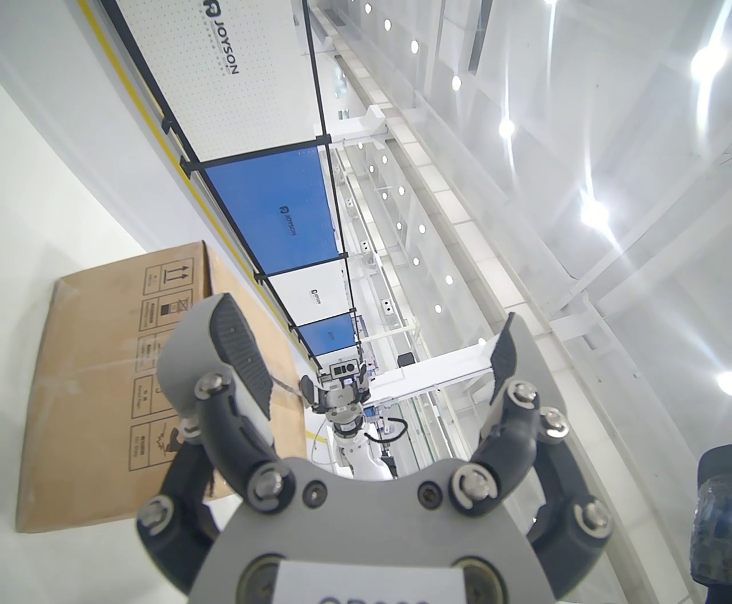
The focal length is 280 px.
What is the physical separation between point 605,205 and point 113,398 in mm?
6117

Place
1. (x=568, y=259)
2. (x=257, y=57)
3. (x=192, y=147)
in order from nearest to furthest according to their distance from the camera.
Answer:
(x=257, y=57) → (x=192, y=147) → (x=568, y=259)

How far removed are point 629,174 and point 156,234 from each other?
19.595 ft

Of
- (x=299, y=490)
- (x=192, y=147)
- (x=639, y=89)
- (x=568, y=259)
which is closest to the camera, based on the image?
(x=299, y=490)

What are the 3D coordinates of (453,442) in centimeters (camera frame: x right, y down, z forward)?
(212.8, 372.4, 713.8)

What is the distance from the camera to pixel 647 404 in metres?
4.57

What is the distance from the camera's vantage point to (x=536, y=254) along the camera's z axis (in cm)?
585.9

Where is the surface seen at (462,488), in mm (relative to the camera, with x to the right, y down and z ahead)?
(21, 43, 62)

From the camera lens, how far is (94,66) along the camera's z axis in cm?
121.4

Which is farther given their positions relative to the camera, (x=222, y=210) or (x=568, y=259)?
(x=568, y=259)

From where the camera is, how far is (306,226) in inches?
112.93

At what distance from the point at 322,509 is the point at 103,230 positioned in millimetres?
474

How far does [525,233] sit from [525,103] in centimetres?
255.7

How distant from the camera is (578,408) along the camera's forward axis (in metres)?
5.42

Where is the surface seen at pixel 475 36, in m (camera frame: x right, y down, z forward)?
(2.175, -5.671, 5.432)

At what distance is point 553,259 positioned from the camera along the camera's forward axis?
18.029ft

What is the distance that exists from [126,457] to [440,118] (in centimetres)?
894.8

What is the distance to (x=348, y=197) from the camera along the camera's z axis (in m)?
9.28

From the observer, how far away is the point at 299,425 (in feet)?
1.55

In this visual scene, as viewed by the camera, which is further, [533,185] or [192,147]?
[533,185]

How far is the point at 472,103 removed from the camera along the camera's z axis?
6219 mm

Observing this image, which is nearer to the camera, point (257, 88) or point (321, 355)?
point (257, 88)

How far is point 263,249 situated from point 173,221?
1.23 meters
